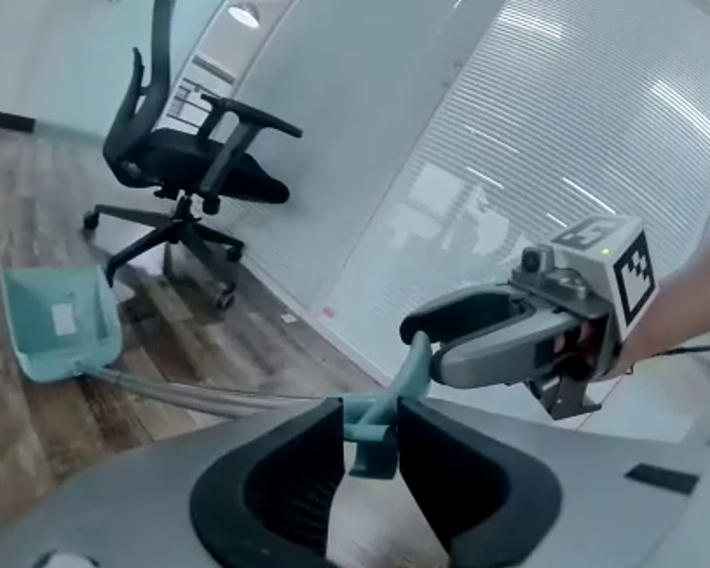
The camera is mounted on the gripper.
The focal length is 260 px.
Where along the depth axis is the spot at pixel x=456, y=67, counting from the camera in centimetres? 79 centimeters
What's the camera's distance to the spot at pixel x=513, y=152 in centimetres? 76 centimeters
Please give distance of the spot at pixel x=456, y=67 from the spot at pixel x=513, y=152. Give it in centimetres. 42 centimeters
